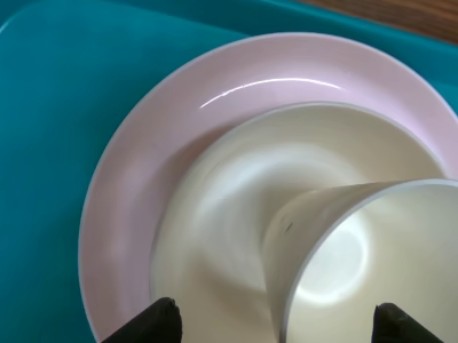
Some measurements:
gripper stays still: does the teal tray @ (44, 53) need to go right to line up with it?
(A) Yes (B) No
(A)

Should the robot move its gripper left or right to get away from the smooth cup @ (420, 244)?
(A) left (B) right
(A)

